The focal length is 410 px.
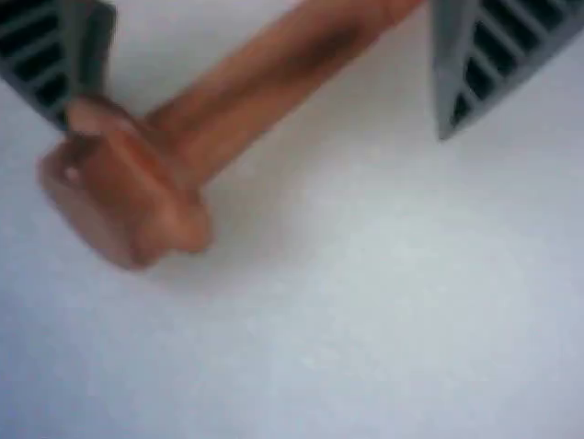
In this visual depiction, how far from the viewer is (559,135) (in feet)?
0.459

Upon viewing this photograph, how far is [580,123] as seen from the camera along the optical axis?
0.138 metres

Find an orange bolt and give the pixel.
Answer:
(135, 191)

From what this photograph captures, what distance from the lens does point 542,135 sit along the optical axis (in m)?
0.139

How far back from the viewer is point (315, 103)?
124 millimetres

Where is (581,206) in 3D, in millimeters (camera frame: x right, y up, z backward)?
(107, 5, -154)

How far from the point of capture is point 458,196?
0.146m

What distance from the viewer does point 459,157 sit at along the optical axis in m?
0.138

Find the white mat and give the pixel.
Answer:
[383,311]

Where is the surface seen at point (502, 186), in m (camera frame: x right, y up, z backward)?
(0.074, 0.012, -0.146)

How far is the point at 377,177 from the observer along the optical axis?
0.451ft

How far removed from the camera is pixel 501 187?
146 millimetres
